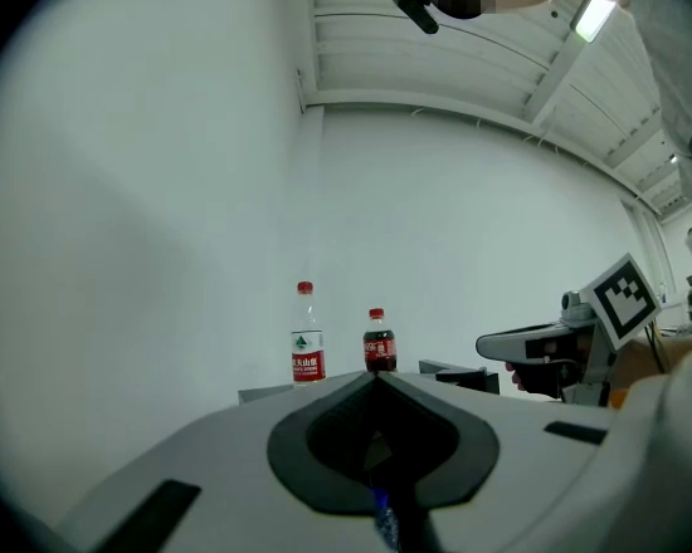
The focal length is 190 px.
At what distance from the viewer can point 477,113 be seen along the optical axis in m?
1.040

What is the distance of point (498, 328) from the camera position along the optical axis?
73.8 cm

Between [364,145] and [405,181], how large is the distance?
385 millimetres

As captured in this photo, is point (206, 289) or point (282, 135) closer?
point (206, 289)

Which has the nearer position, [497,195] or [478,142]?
[497,195]

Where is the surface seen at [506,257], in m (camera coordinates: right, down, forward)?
(0.882, -0.108, 0.835)

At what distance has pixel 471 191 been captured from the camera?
37.45 inches

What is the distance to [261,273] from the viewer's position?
25.46 inches

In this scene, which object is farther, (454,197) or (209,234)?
(454,197)

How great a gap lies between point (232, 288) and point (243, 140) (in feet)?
1.510

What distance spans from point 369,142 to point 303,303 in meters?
1.164

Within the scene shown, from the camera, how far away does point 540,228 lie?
0.886 meters

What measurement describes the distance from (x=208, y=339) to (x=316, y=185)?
0.840 meters

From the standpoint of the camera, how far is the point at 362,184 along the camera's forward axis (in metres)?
0.963

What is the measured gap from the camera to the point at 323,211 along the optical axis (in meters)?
0.916

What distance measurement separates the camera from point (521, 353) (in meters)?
0.135

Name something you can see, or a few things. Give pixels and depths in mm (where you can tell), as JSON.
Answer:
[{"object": "clear water bottle", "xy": [306, 333]}, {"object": "cola bottle", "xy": [379, 342], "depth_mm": 322}]

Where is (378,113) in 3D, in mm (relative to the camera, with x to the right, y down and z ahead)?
(212, -1245, 1167)
